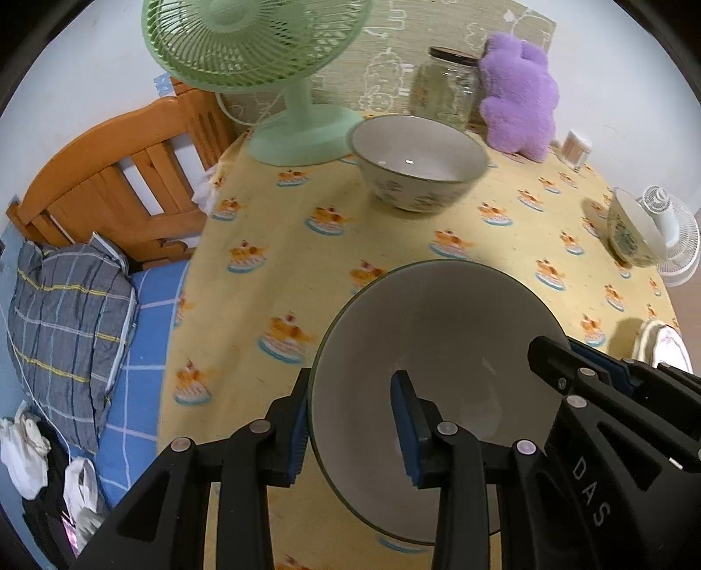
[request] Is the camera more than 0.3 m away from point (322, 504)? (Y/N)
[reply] N
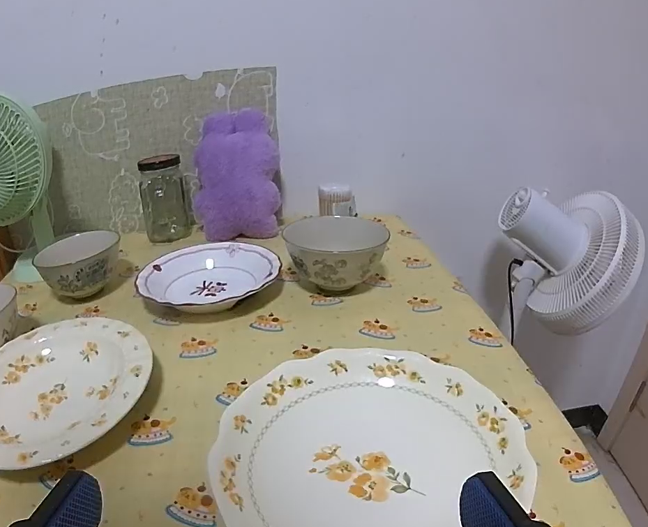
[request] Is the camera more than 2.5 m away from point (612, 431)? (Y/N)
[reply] N
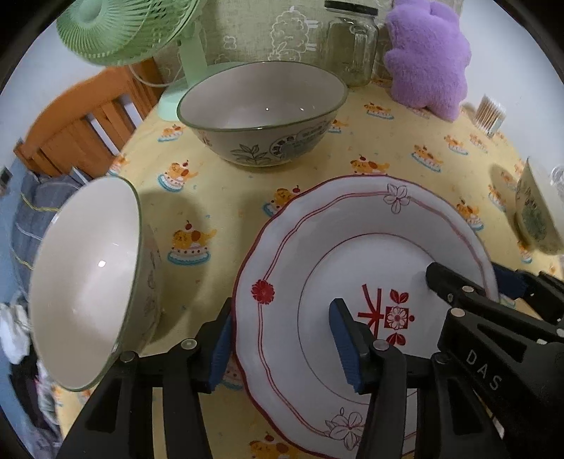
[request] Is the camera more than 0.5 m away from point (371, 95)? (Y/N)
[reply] N
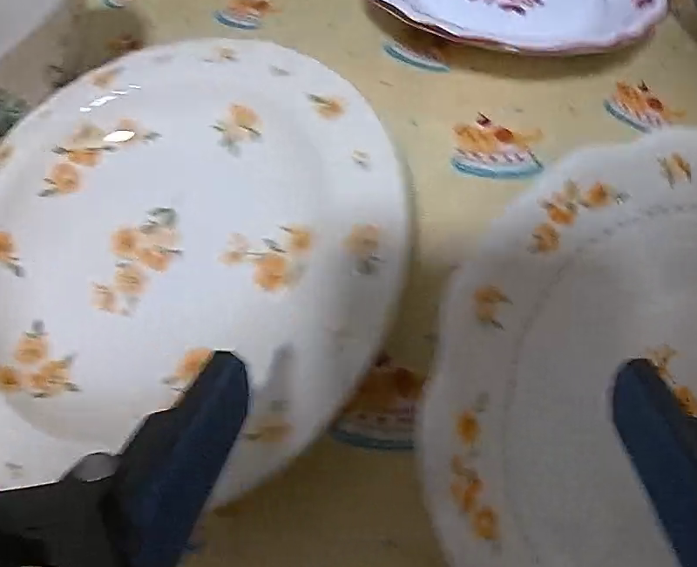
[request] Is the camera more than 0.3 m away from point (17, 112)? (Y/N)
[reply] N
